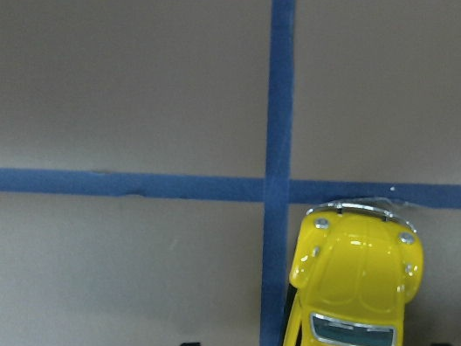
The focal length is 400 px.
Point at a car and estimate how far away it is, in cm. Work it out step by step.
Position in the image: (355, 274)
Opposite edges: (291, 303), (402, 323)
Apparent size = sqrt((402 - 291)^2 + (323 - 303)^2) = 113 px
Real size ≈ 4.0 cm
Distance from the camera = focal length * real size / apparent size = 400 * 4.0 / 113 = 14.2 cm
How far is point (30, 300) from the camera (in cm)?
17.6
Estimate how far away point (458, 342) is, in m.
0.17
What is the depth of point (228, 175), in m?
0.17
